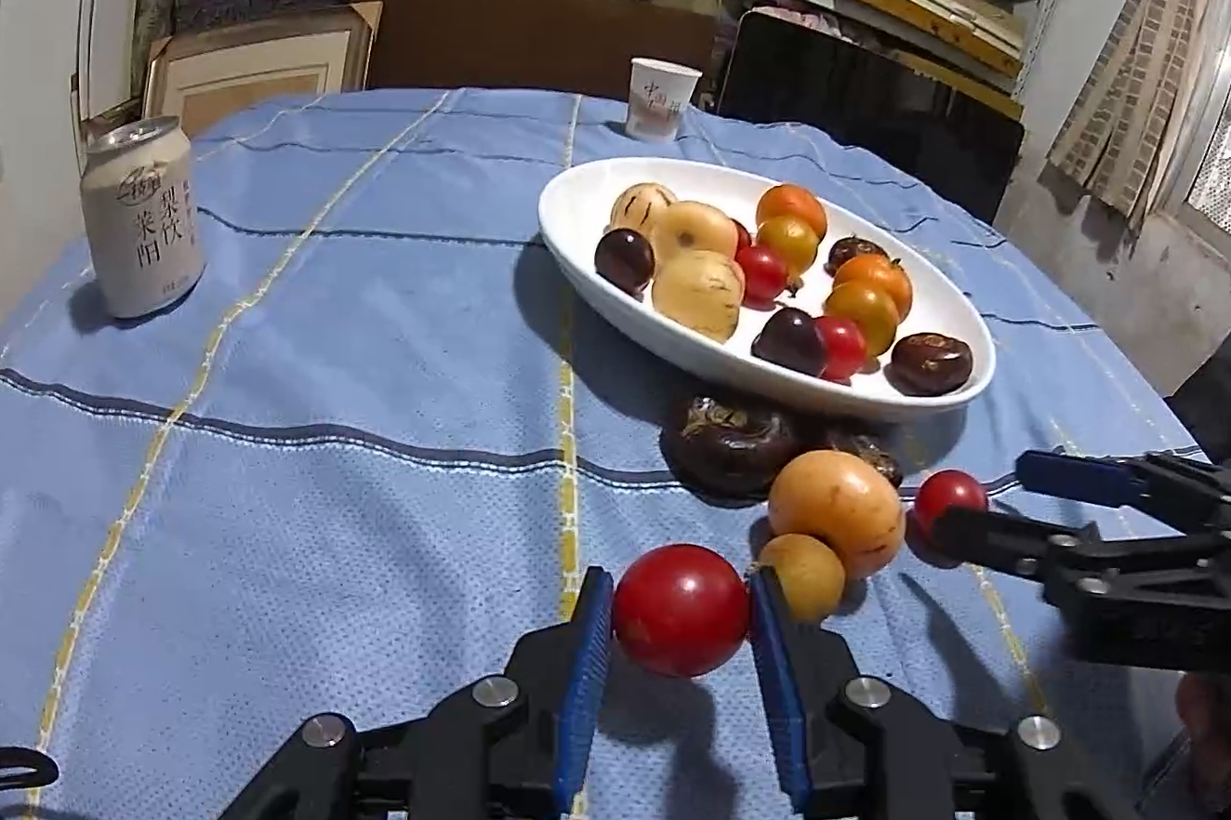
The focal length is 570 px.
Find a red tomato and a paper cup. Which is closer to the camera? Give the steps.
Red tomato: pixel (679, 601), depth ≈ 11.1 cm
Paper cup: pixel (658, 85), depth ≈ 48.7 cm
Compare the depths: 11.1 < 48.7
Closer: red tomato
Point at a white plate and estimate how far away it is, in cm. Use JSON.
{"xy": [575, 203], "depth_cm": 29.1}
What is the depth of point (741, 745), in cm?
13.3
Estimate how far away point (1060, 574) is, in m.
0.127
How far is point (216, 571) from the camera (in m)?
0.123
